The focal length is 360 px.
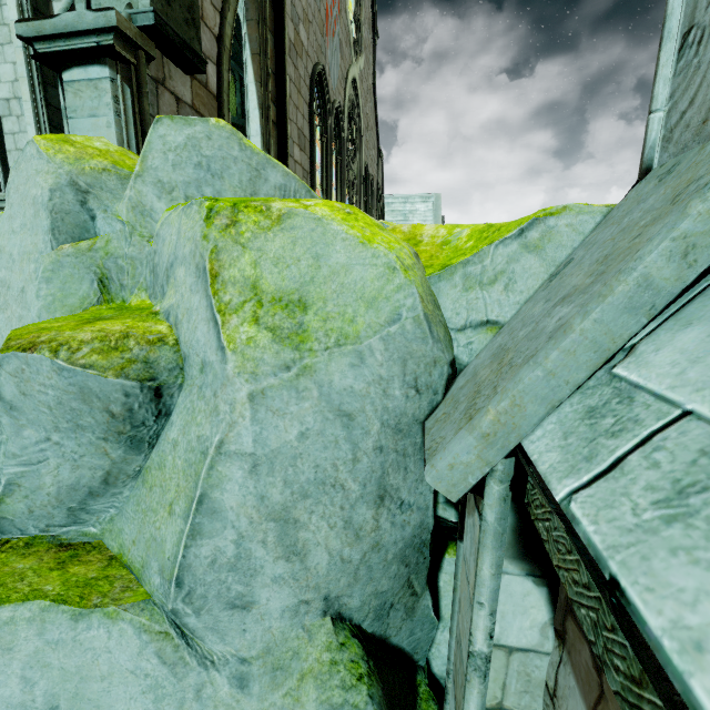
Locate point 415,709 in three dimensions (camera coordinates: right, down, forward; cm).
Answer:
(45, 262, 262)

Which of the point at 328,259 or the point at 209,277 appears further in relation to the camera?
the point at 328,259

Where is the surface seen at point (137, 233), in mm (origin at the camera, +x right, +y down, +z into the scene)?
(-2039, -1136, 3320)

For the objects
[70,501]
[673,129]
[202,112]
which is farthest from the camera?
[202,112]

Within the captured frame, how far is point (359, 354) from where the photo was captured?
184 cm

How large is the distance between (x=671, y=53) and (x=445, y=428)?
207 centimetres

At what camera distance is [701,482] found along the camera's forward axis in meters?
0.77

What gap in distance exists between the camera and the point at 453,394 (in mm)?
2004

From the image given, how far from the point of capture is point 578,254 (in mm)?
1839

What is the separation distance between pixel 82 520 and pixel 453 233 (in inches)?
135

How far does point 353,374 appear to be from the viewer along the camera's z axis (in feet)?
6.06

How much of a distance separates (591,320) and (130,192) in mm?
3858

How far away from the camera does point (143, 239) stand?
10.8 feet

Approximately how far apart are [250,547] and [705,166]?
8.28ft

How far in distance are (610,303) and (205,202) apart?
2230 mm

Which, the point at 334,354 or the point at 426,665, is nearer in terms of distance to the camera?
the point at 334,354

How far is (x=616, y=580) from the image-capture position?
0.76m

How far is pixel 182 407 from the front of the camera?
79.6 inches

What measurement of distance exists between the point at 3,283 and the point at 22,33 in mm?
2579

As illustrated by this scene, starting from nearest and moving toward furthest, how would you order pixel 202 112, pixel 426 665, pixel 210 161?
pixel 426 665, pixel 210 161, pixel 202 112

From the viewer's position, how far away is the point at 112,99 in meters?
3.78

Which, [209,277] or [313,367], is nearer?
[313,367]

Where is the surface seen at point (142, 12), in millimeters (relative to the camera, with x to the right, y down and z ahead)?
(-2208, -3557, 3689)
